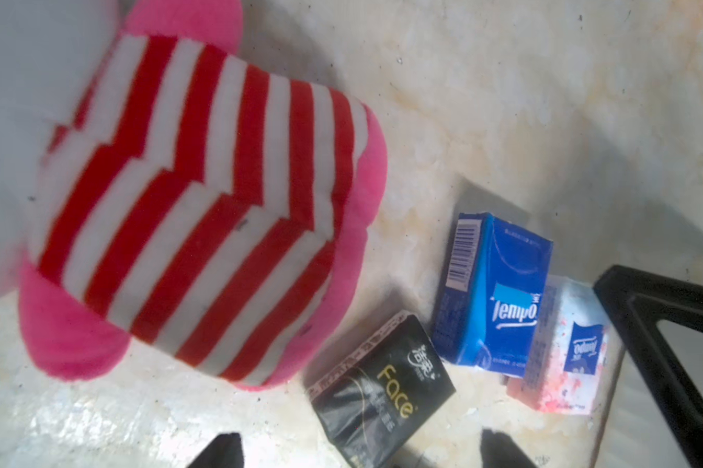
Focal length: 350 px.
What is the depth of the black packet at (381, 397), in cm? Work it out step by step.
True span ~ 6.1 cm
Endpoints: (330, 441), (435, 351)
Span in pixels = sqrt((435 - 330)**2 + (441 - 351)**2) = 138 px
Depth = focal length * true span / span in pixels = 350 * 6.1 / 138 = 15.5 cm
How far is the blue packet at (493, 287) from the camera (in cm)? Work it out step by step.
True span ~ 7.0 cm
Endpoints: (476, 366), (508, 222)
Span in pixels = sqrt((508 - 476)**2 + (366 - 222)**2) = 148 px
Depth = focal length * true span / span in pixels = 350 * 7.0 / 148 = 16.6 cm
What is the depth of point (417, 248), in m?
0.191
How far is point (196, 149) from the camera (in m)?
0.085
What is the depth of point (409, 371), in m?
0.167
